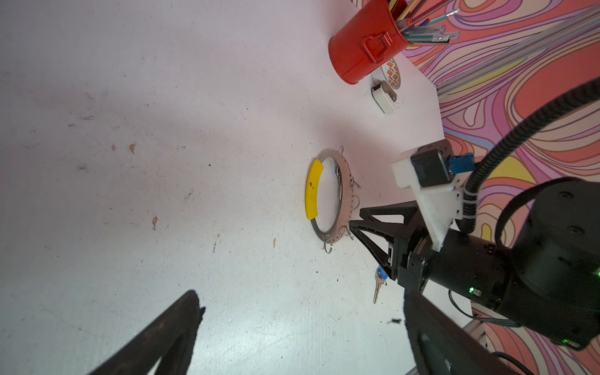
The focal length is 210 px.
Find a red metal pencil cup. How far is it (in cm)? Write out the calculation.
Pixel: (369, 41)
Opposite edges: (350, 20), (381, 64)
Apparent span = sqrt((381 - 350)^2 + (64 - 20)^2) = 54 px
Physical span: about 8.6 cm
Distance from the camera = focal length * physical span / apparent span = 210 * 8.6 / 54 = 33.4 cm
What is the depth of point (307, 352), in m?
0.255
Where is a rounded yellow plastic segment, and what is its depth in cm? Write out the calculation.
Pixel: (317, 167)
Opposite edges: (309, 219), (317, 159)
Apparent span = sqrt((317 - 309)^2 + (219 - 159)^2) = 61 px
Physical span: about 8.2 cm
Distance from the camera = focal length * physical span / apparent span = 210 * 8.2 / 61 = 28.2 cm
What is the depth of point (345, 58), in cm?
36.8
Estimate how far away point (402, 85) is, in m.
0.569
